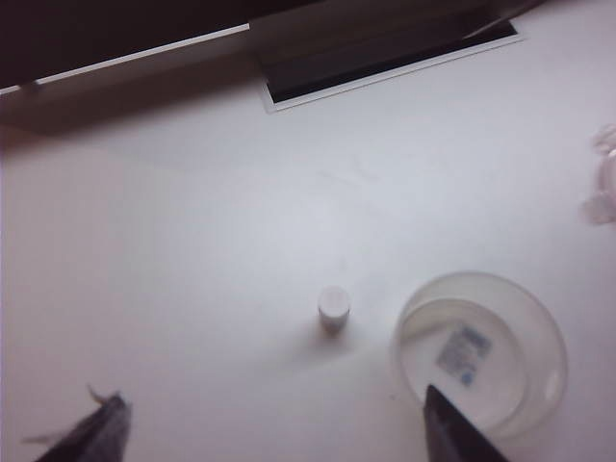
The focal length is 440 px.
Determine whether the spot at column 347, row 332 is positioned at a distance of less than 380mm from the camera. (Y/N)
N
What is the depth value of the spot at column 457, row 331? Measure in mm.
475mm
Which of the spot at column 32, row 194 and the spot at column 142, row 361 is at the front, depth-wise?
The spot at column 142, row 361
